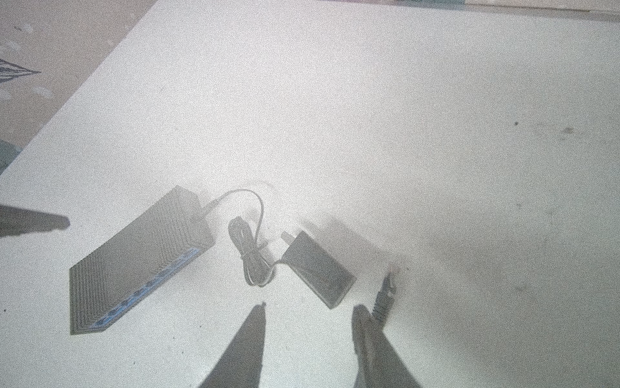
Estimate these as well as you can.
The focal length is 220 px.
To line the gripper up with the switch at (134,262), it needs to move 6.5 inches to the left.
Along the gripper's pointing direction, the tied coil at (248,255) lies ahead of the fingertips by 3.4 inches.
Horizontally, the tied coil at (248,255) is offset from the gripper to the left.
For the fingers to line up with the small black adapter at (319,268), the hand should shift 0.3 inches to the right.
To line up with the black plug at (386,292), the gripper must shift right.
